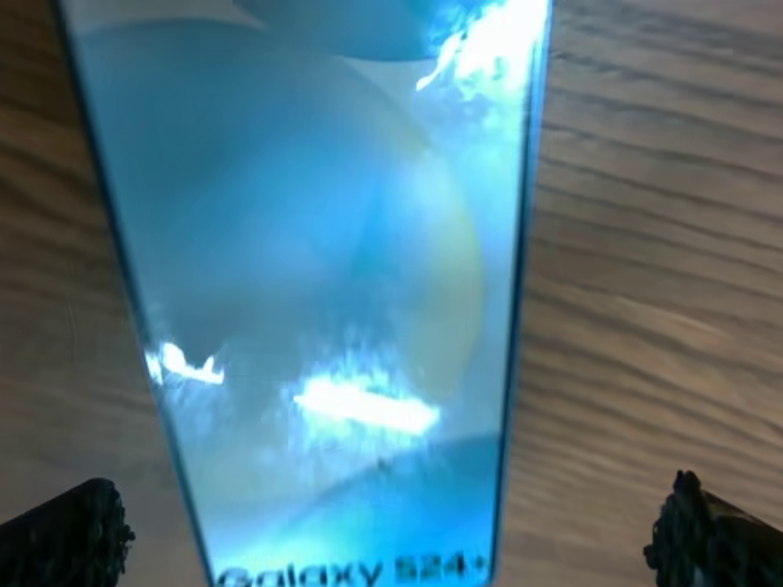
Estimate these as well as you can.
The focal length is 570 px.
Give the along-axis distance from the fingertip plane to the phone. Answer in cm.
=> 2.4
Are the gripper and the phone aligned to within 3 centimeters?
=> nope
